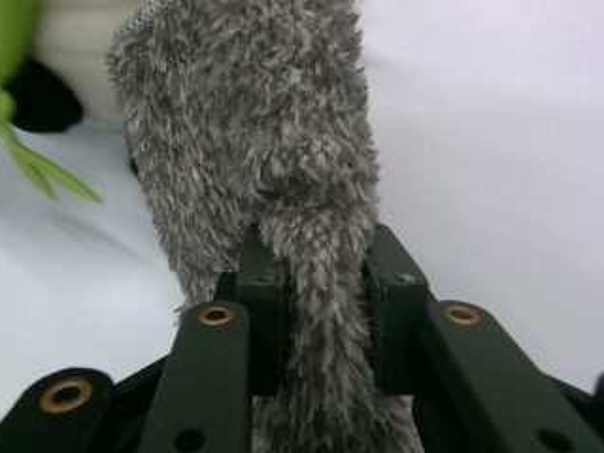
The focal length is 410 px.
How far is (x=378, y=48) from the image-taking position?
213mm

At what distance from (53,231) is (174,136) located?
14.6 cm

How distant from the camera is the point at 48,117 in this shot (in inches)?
7.44

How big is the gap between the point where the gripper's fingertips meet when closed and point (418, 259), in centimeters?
6.9

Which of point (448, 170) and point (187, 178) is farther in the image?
point (448, 170)

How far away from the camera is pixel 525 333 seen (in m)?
0.149

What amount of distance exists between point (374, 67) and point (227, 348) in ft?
0.603

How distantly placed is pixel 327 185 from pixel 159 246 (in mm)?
130

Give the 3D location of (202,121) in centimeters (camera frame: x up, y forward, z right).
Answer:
(2.5, 9.8, -2.4)

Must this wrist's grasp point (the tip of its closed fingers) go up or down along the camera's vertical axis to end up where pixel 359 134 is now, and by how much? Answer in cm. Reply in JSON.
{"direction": "up", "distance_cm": 2.6}

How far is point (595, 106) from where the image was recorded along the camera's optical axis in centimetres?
17.7

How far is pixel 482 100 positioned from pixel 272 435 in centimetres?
16.9

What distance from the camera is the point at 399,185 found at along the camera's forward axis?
181 mm

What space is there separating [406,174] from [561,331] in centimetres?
8.2

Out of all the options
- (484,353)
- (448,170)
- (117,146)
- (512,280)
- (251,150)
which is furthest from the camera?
(117,146)

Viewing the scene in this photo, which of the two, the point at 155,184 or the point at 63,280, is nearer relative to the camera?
the point at 155,184

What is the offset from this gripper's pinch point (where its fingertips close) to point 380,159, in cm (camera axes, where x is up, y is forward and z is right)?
(3.7, 7.5, 3.2)

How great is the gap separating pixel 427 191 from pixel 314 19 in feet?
0.351

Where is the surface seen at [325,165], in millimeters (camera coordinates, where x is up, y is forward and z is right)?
(13, 85, 5)

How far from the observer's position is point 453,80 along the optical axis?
7.73 inches

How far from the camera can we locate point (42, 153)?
23.4 cm

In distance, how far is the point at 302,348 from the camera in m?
0.081

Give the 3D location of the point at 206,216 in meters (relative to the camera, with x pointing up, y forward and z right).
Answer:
(0.003, 0.105, -0.025)

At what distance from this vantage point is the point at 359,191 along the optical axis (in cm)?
8.8

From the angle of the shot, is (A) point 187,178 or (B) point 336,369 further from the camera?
(A) point 187,178

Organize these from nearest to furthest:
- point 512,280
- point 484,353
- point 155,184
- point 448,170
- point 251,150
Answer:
point 484,353 < point 251,150 < point 155,184 < point 512,280 < point 448,170

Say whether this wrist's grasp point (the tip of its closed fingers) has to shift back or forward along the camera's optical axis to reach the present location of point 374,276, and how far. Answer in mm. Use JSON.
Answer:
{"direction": "back", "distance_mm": 32}
